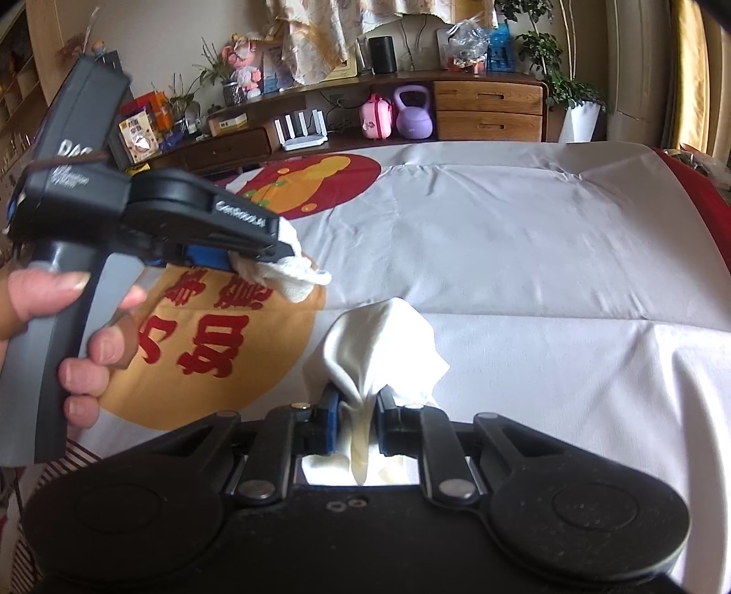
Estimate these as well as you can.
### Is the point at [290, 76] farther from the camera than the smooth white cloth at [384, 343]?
yes

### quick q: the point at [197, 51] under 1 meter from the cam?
no

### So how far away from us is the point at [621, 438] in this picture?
about 0.142 meters

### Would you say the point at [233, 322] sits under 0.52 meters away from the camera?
yes

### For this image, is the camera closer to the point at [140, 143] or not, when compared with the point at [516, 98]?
no

